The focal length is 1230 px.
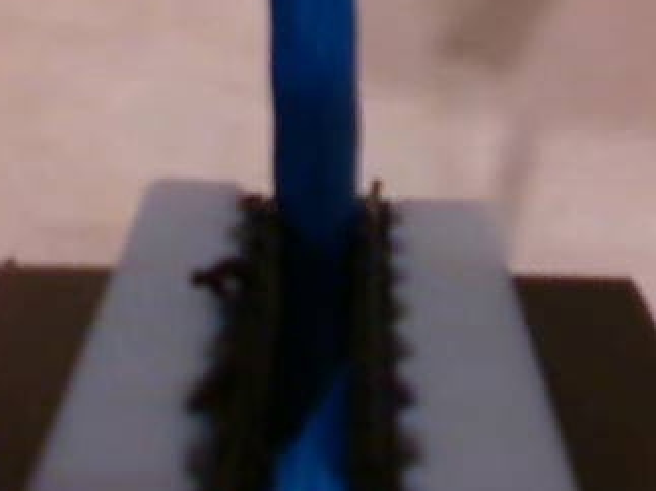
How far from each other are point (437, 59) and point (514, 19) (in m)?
0.018

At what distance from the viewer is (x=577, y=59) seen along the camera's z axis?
241mm

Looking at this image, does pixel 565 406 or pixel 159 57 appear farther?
pixel 159 57

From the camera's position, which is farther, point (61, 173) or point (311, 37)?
point (61, 173)

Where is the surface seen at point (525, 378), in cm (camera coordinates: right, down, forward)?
(1.3, 0.9, 8.1)

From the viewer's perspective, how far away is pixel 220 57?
10.21 inches

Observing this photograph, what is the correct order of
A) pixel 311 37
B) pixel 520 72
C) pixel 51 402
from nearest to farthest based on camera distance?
pixel 51 402
pixel 311 37
pixel 520 72

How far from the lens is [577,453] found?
7.4 cm

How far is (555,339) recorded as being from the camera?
86 millimetres

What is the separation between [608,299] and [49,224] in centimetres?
22.0

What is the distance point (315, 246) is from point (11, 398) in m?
0.037

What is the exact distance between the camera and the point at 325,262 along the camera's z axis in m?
0.108

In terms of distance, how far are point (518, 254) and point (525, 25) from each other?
0.053 m

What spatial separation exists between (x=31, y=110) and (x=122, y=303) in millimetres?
200

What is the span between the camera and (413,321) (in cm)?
8.7

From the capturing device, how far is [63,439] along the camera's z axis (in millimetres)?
73

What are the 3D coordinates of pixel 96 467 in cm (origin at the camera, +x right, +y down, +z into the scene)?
(-1.3, 1.3, 7.1)

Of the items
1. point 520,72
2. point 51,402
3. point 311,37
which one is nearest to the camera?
point 51,402

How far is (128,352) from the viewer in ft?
0.270

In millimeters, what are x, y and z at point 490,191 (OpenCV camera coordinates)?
(34, -11, 261)

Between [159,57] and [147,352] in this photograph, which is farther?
[159,57]

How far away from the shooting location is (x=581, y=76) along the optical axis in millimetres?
243
